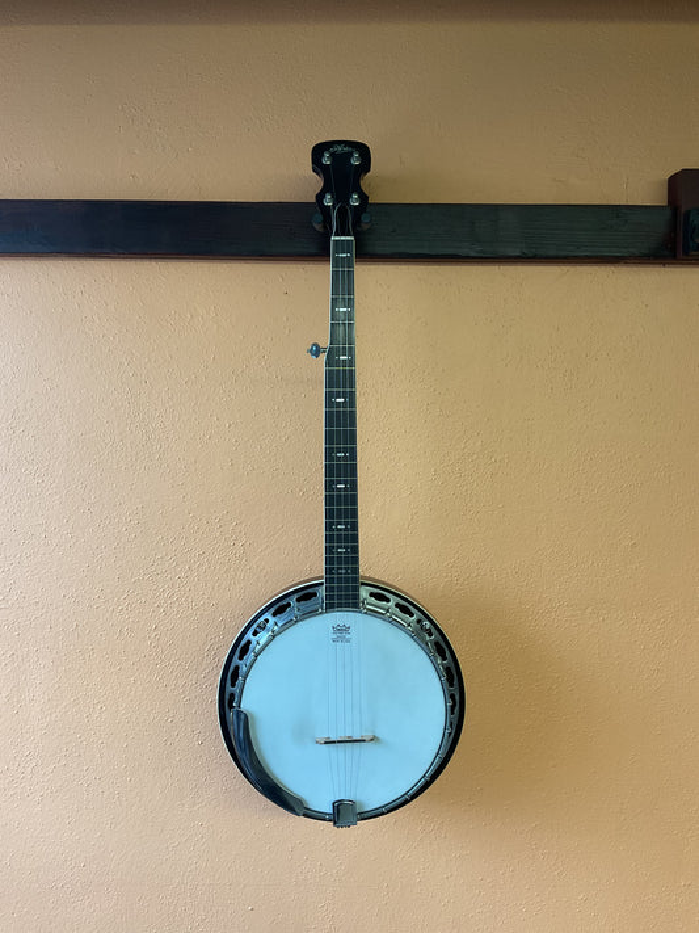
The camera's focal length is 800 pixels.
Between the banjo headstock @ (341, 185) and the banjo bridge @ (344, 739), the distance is seventy-five centimetres.
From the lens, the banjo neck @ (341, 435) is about one hundred seven centimetres away.
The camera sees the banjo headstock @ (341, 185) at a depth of one hundred nine centimetres.
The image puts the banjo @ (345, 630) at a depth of one hundred seven centimetres.
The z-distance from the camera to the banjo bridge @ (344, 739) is one hundred nine centimetres.
